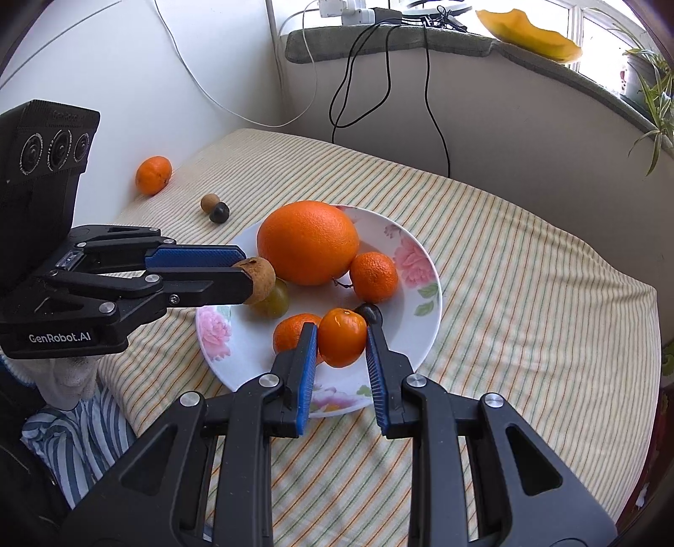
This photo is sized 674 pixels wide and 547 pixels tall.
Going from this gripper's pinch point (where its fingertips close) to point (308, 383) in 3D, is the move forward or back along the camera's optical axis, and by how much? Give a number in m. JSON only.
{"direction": "back", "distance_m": 0.044}

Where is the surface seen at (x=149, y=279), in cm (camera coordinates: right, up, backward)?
(-8.2, -0.5, -9.2)

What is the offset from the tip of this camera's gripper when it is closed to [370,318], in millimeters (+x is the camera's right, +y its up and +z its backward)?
(21, 2, -41)

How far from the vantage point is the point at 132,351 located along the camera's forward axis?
186 mm

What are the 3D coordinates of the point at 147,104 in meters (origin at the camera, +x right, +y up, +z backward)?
(-0.339, 0.289, -0.297)

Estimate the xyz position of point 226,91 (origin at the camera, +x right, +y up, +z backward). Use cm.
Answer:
(-23.3, 36.7, -41.2)

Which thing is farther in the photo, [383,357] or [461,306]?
[461,306]

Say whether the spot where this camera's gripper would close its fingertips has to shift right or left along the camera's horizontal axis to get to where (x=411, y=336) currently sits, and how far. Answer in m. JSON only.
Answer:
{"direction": "right", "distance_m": 0.046}

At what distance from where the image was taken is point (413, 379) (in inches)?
3.13

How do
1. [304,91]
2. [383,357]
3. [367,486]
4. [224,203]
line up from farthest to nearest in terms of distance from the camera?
[304,91], [224,203], [367,486], [383,357]

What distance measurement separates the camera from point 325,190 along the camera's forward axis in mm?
302

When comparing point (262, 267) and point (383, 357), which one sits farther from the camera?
point (262, 267)

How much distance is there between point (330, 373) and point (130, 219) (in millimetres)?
412

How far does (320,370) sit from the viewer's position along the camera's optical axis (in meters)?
0.160

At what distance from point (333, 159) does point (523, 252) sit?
269 millimetres

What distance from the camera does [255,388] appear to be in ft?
0.244

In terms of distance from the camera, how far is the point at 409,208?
0.887 feet

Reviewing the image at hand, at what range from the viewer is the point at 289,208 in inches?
7.37

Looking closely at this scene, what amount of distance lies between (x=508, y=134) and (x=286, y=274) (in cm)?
38.7

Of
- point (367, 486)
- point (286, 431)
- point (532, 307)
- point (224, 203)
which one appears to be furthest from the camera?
point (224, 203)

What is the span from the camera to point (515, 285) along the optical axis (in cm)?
19.9

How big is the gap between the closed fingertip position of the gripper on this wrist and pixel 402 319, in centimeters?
6.3

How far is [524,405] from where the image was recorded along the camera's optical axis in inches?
5.31

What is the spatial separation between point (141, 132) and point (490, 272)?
1.846ft

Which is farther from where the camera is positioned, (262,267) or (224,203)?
(224,203)

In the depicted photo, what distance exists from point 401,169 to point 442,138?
0.156 m

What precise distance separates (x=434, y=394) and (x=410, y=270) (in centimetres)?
13.1
